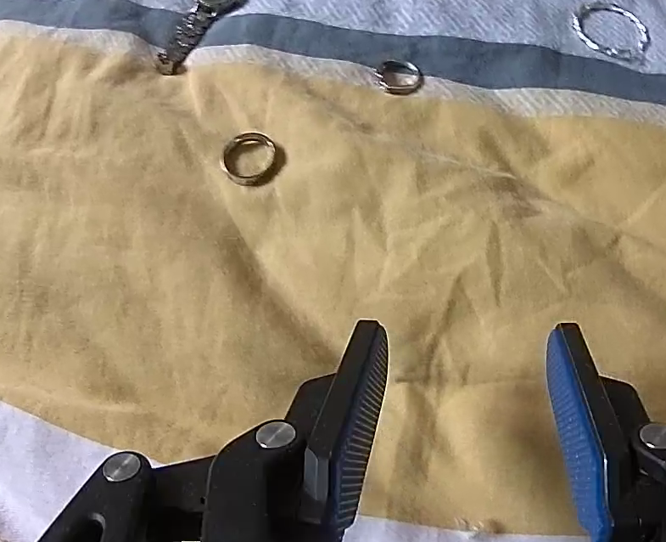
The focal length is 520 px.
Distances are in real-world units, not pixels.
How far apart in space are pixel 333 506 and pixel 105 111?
187 mm

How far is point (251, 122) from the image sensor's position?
0.640 feet

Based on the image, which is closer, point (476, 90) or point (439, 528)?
point (439, 528)

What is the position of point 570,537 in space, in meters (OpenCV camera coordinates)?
(0.064, 0.082, 0.129)

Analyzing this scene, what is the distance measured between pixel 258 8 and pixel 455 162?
126 mm

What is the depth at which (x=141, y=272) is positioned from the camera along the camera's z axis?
6.88 inches

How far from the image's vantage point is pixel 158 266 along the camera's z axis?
0.17m

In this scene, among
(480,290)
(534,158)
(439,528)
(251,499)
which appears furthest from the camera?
(534,158)

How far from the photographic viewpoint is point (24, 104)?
20.3 centimetres

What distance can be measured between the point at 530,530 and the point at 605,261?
3.57 inches

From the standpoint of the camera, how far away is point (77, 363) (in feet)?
0.55

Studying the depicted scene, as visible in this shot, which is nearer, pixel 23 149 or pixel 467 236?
pixel 467 236

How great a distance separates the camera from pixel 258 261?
6.83 inches

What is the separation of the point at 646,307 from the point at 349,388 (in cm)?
11.0

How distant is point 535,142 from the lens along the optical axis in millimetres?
185

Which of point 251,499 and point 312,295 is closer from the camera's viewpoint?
point 251,499

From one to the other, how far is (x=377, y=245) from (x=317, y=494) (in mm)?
104

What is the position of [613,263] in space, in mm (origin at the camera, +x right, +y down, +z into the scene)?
(92, -1, 155)

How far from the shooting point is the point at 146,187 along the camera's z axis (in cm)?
18.6

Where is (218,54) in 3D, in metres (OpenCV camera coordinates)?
(-0.054, -0.091, 0.213)

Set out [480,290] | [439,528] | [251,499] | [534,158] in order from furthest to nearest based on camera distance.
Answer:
[534,158] > [480,290] > [439,528] > [251,499]

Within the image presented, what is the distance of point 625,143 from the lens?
0.18 meters

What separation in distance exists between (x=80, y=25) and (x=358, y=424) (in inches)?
9.36
